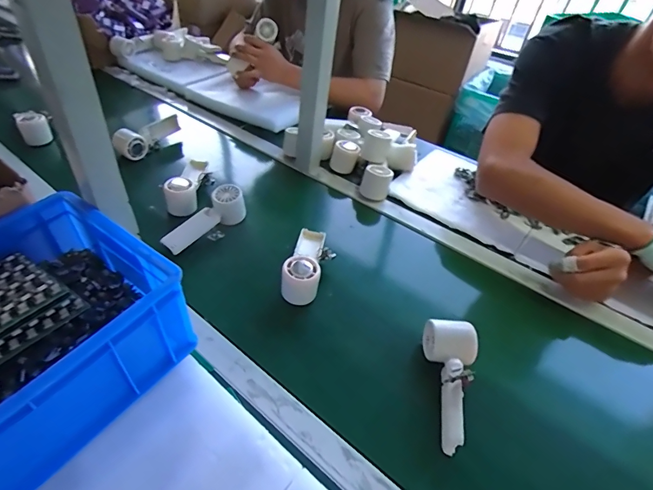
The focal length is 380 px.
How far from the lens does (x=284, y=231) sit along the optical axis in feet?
2.892

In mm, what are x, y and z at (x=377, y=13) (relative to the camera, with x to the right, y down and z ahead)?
(132, -618, 1041)

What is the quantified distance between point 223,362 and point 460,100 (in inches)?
97.03

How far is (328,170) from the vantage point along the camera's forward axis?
2.869 ft

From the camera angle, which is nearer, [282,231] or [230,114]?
[282,231]

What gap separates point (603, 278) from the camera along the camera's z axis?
0.603 m

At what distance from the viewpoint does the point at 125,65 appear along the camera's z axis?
3.942ft

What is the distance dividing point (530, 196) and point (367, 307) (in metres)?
0.338

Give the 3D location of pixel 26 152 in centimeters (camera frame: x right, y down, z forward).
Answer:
(-73.0, -22.6, 86.0)

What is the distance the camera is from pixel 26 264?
41.5 centimetres

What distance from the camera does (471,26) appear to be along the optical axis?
89.62 inches

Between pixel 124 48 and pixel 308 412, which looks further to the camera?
pixel 124 48

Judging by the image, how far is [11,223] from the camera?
17.62 inches

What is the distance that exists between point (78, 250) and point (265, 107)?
2.187 ft

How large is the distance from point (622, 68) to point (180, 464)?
923 mm

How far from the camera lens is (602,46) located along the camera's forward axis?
0.734m

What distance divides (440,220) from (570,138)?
0.294 metres

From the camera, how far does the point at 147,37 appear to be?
1229mm

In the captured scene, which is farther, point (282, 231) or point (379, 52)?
point (379, 52)

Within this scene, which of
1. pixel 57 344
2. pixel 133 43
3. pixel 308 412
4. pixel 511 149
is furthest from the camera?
pixel 133 43

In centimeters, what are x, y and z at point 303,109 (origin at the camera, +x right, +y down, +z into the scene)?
(-4.9, -27.2, 76.6)

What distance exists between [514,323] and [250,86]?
3.001ft

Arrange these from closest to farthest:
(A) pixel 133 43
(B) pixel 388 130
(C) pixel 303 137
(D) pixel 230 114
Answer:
(C) pixel 303 137 < (B) pixel 388 130 < (D) pixel 230 114 < (A) pixel 133 43
